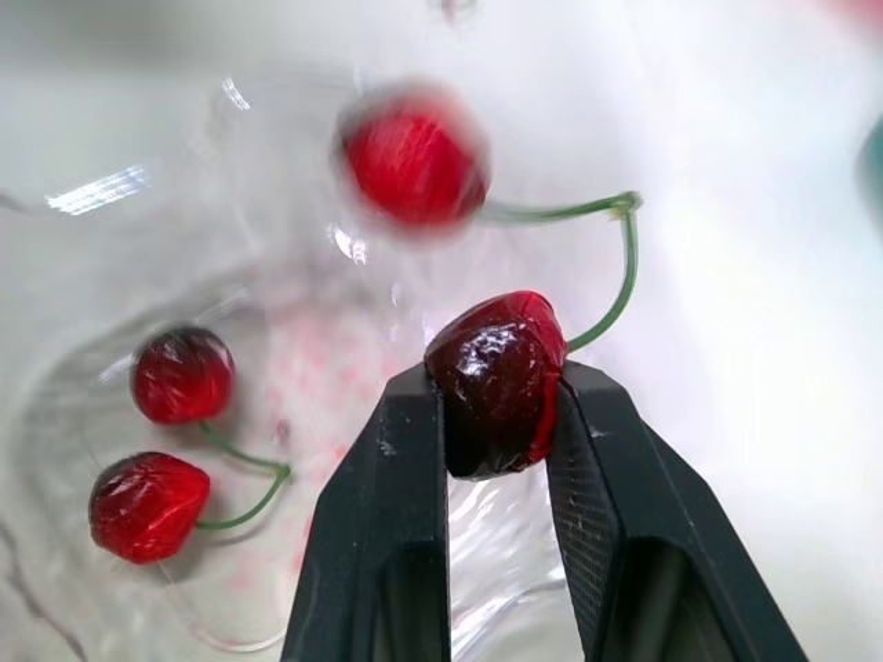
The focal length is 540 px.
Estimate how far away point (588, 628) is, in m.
0.072
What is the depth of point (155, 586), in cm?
16.0
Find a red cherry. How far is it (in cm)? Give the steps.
Pixel: (494, 364)
Endpoints: (484, 302), (520, 470)
Span in pixels = sqrt((520 - 484)^2 + (470 - 302)^2) = 172 px
Real span ≈ 2.8 cm
Depth = focal length * real span / span in pixels = 540 * 2.8 / 172 = 8.8 cm
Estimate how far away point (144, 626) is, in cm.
15.7
